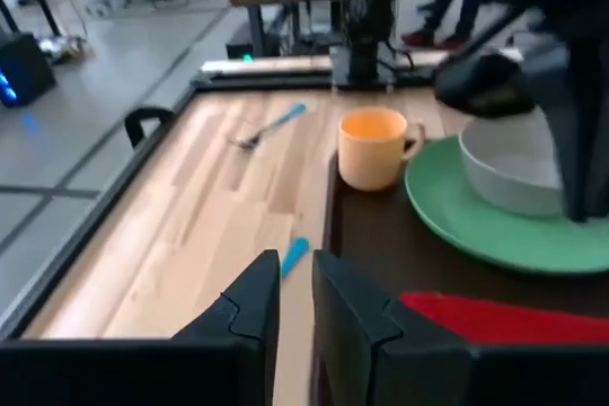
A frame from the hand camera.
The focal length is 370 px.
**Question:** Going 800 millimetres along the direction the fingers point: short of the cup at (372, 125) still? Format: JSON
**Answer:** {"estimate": false}

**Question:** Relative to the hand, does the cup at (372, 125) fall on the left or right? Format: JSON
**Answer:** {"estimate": "right"}

